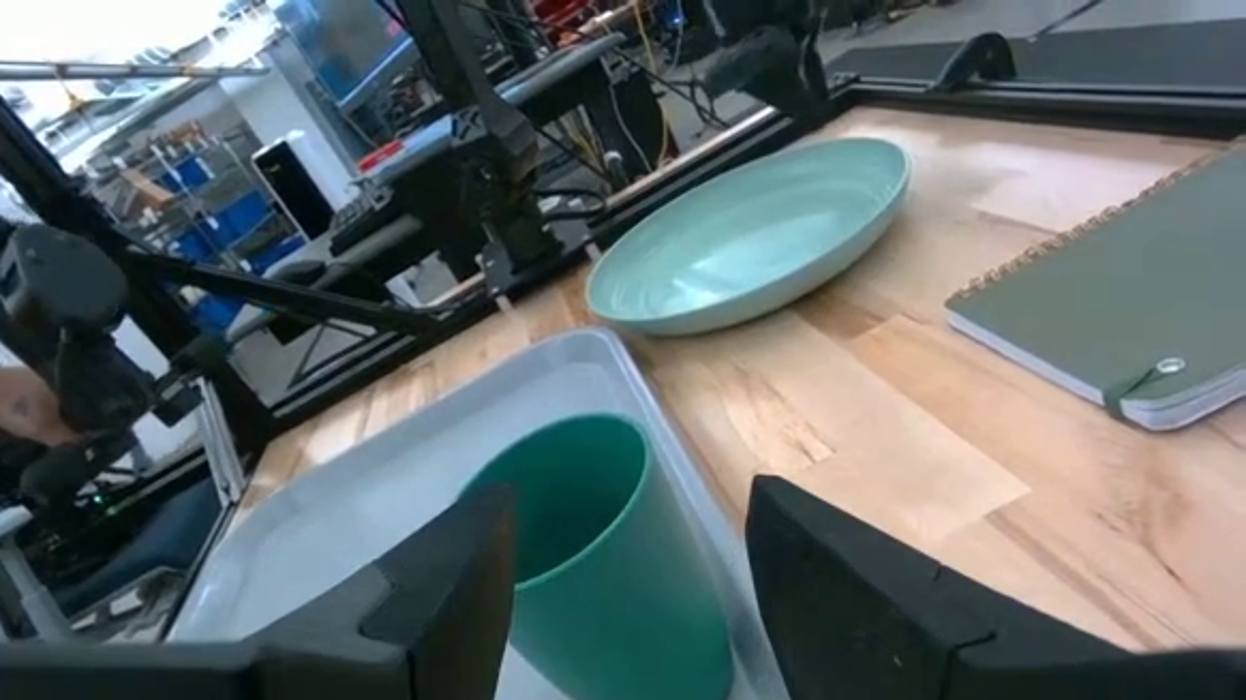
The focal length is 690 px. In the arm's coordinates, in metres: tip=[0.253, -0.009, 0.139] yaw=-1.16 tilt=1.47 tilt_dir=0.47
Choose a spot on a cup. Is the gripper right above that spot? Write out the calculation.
Cup: at (594, 566)
Going straight down, the gripper lands: below the image
Gap right in the image: about -0.038 m
Gap up in the image: about 0.067 m
Image right, in the arm's axes = (cos(yaw), sin(yaw)) = (cos(-1.16), sin(-1.16)) = (0.399, -0.917)
Image up, in the arm's axes = (-sin(yaw), cos(yaw)) = (0.917, 0.399)
Move = gap right * image right + gap up * image up = -0.038 * (0.399, -0.917) + 0.067 * (0.917, 0.399) = (0.046, 0.062) m
Target = tip + move = (0.253, -0.009) + (0.046, 0.062) = (0.299, 0.053) m
Length of the move = sqrt(0.046^2 + 0.062^2) = 0.077 m
Lined up (within 0.02 m)? 0.077 >= 0.02, so no
